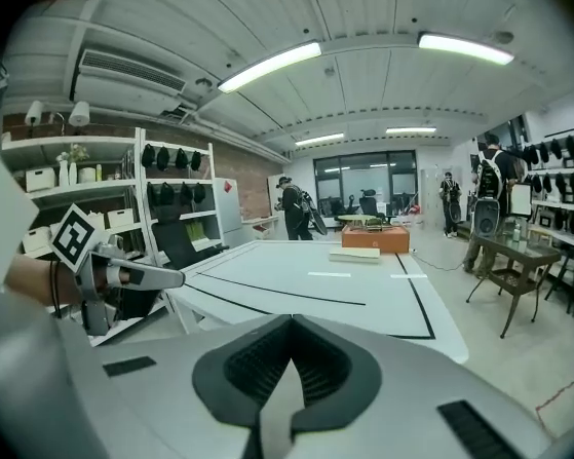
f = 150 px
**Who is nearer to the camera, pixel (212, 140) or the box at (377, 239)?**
The box at (377, 239)

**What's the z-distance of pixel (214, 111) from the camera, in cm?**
240.2 cm

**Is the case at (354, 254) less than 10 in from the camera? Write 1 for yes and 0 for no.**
0

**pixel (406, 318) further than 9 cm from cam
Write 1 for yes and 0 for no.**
1

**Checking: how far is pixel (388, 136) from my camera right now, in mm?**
3870 mm

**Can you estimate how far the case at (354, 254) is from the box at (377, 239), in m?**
0.125 m

